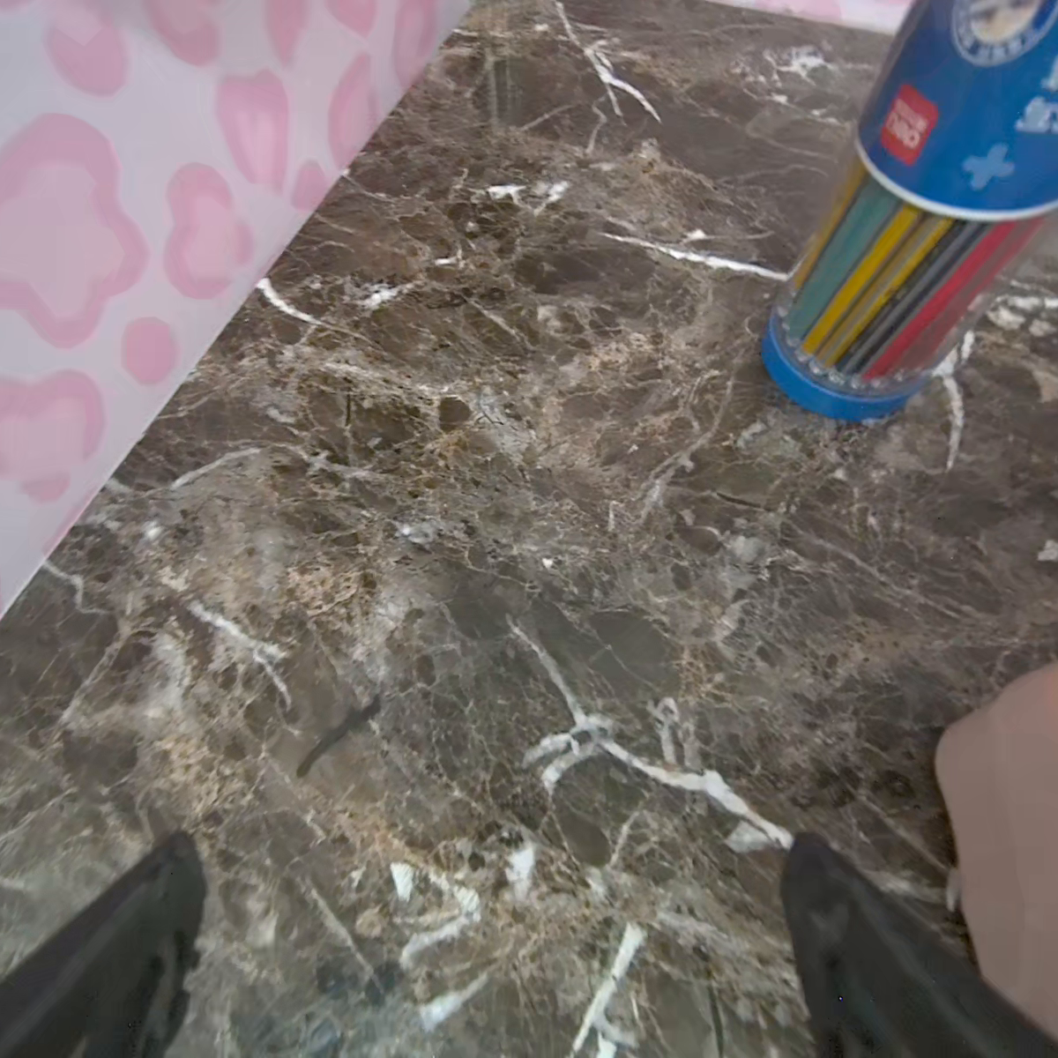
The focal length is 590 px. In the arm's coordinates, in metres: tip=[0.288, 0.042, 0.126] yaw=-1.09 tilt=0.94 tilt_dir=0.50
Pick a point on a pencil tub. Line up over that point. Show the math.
Pencil tub: pixel (1016, 90)
Going straight down, the gripper lands at: (497, 857)
Offset right in the picture ≈ 0.128 m
Offset up in the picture ≈ 0.153 m
Picture right, in the arm's axes = (cos(yaw), sin(yaw)) = (cos(-1.09), sin(-1.09)) = (0.462, -0.887)
Picture up, in the arm's axes = (-sin(yaw), cos(yaw)) = (0.887, 0.462)
Move = offset right × picture right + offset up × picture up = 0.128 × (0.462, -0.887) + 0.153 × (0.887, 0.462) = (0.195, -0.043) m
New position = tip + move = (0.288, 0.042) + (0.195, -0.043) = (0.483, -0.001) m
Distance to move = √(0.195² + (-0.043)²) = 0.200 m
Lined up to begin with (within 0.02 m)? 0.200 ≥ 0.02, so no
